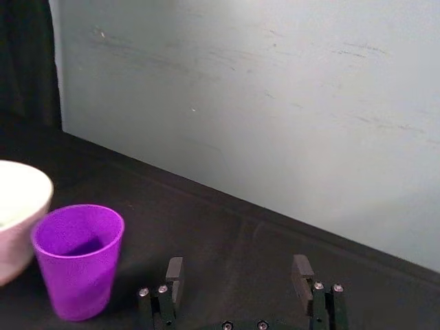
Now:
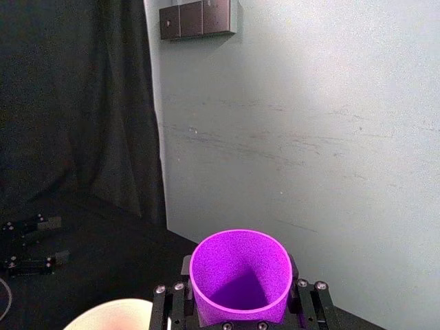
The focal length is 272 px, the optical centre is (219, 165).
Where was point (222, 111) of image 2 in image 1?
[135, 11]
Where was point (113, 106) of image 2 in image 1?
out of view
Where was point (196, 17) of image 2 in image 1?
out of view
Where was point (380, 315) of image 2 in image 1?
hidden
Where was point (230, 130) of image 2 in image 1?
[143, 36]
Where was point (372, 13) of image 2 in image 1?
out of view
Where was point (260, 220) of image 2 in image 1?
[169, 140]
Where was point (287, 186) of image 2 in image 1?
[199, 103]
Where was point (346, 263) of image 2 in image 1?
[247, 181]
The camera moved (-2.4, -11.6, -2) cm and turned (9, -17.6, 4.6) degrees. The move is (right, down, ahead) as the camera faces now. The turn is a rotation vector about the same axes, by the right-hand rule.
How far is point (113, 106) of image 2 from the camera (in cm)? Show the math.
Match in image 1: out of view, so can't triangulate
Estimated depth ≈ 88.9 cm
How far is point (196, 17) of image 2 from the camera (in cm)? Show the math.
Match in image 1: out of view, so can't triangulate
Estimated depth ≈ 76.6 cm
